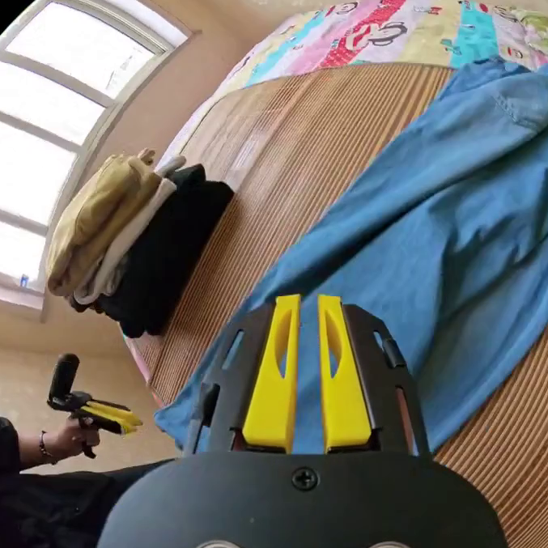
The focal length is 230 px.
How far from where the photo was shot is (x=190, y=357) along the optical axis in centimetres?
36.8

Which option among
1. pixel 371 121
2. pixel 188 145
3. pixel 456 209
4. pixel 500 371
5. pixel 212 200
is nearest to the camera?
pixel 500 371

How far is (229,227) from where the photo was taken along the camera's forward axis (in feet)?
1.320

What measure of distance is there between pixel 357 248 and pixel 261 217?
17.5 cm

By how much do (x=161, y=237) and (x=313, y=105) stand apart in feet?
1.229

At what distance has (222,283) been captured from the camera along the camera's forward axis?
0.368 meters

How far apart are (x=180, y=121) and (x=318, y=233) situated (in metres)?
1.314

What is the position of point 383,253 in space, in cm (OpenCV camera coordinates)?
(11.4, -2.4, 22.1)

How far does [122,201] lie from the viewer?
0.351 m

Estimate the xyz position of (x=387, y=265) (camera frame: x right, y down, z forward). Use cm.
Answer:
(11.6, -1.2, 21.5)

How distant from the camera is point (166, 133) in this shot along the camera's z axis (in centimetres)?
108.7

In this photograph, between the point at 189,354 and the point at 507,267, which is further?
the point at 189,354

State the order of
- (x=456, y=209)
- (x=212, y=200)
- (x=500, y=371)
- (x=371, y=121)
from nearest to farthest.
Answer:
1. (x=500, y=371)
2. (x=456, y=209)
3. (x=371, y=121)
4. (x=212, y=200)

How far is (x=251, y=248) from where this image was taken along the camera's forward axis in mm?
353

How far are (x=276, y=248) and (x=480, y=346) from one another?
0.900 ft

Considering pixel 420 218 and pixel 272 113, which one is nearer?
pixel 420 218

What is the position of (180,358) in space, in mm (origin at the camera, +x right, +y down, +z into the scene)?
(-175, 148, 383)

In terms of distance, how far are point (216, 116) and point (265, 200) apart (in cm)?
50.7

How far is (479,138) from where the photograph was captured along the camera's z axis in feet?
0.587

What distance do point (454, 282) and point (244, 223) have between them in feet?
1.036

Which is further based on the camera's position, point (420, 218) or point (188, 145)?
point (188, 145)

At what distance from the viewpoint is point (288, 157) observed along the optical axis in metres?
0.367

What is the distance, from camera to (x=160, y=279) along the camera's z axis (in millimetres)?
398
